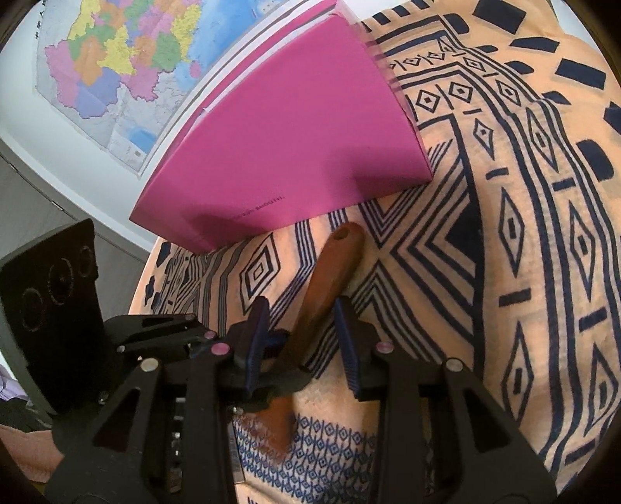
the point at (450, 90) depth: 14.3 cm.
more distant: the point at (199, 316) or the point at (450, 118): The point at (199, 316).
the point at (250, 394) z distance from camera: 6.8 cm.
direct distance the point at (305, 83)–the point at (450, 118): 11.8 cm.
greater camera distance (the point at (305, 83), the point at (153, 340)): The point at (153, 340).
